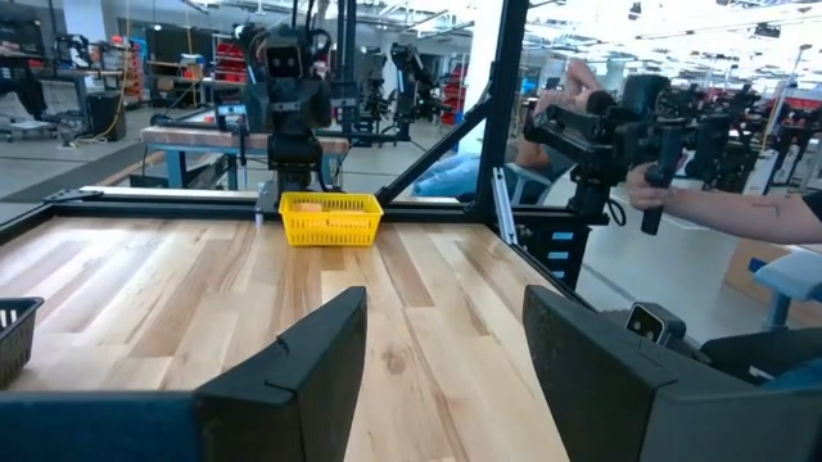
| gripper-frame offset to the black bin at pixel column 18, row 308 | left: 13.0 in / down: 4.5 in / forward: 7.6 in |
